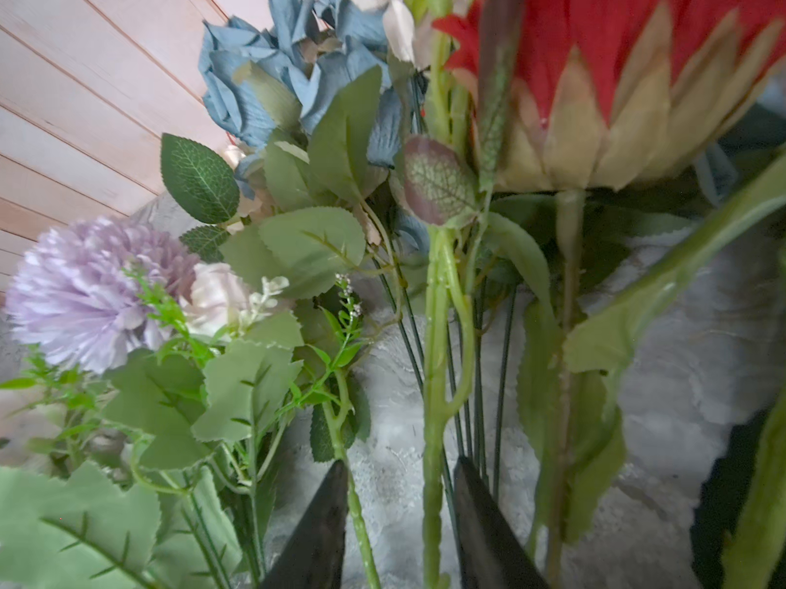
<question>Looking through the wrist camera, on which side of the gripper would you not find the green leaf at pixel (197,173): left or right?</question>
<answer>right</answer>
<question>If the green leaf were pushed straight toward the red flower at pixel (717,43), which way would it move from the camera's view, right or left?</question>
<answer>right</answer>
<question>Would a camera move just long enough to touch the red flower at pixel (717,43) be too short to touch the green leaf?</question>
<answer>yes</answer>
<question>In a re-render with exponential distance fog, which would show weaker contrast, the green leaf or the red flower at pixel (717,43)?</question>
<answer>the green leaf</answer>
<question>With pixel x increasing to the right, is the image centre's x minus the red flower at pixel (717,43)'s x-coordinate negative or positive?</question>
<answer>negative</answer>
